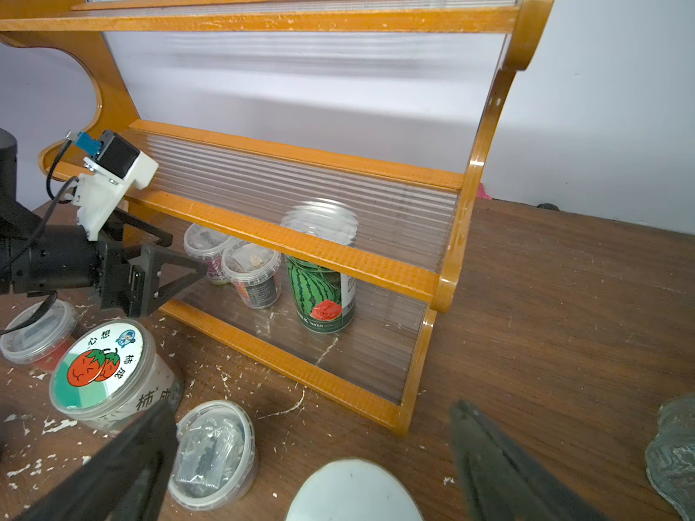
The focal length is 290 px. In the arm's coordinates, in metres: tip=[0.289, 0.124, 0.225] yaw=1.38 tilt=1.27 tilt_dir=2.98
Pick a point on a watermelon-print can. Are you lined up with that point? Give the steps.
Watermelon-print can: pixel (322, 288)
Spot straight below the gripper: (326, 494)
Gap right in the picture ≈ 0.001 m
Gap up in the picture ≈ 0.151 m
Picture right, in the arm's axes = (cos(yaw), sin(yaw)) = (cos(1.38), sin(1.38)) = (0.190, 0.982)
Picture up, in the arm's axes = (-sin(yaw), cos(yaw)) = (-0.982, 0.190)
Move = gap right × picture right + gap up × picture up = 0.001 × (0.190, 0.982) + 0.151 × (-0.982, 0.190) = (-0.148, 0.030) m
Target = tip + move = (0.289, 0.124) + (-0.148, 0.030) = (0.141, 0.154) m
Length of the move = √((-0.148)² + 0.030²) = 0.151 m
Lined up (within 0.02 m)? 0.151 ≥ 0.02, so no
